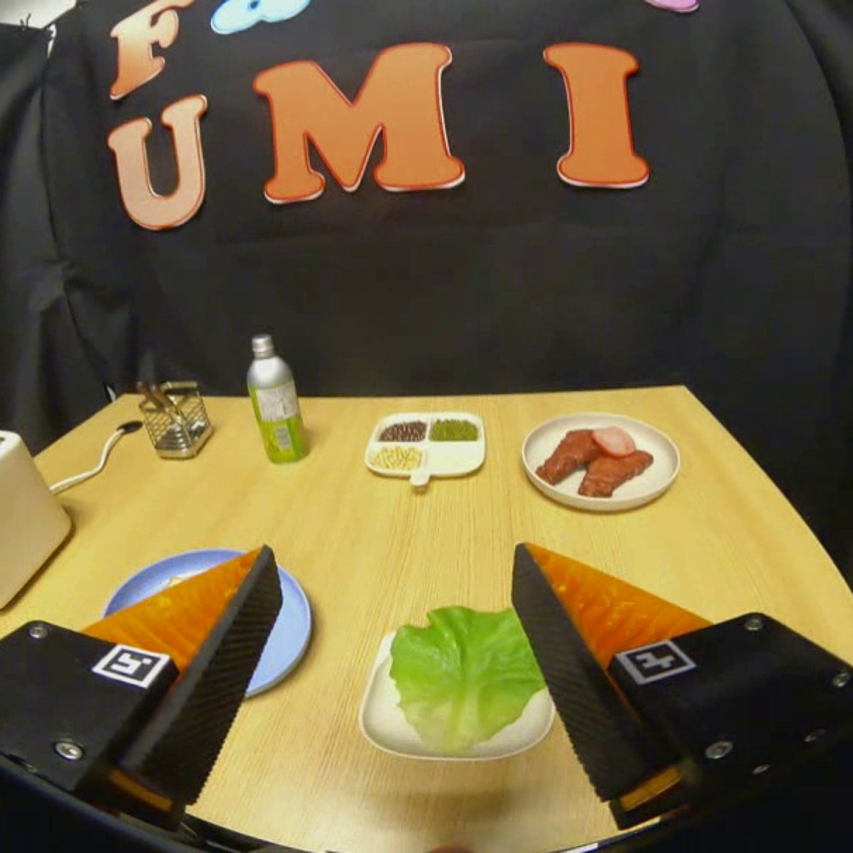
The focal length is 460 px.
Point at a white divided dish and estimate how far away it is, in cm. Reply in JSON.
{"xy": [425, 445], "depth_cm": 64.8}
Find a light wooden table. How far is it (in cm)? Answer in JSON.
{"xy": [359, 545], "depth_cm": 47.5}
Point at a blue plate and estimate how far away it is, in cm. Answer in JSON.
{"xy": [292, 632], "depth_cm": 33.7}
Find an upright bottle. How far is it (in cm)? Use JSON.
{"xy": [276, 401], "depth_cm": 61.1}
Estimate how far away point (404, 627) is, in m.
0.332
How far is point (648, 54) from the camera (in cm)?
54.7
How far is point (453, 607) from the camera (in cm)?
35.2
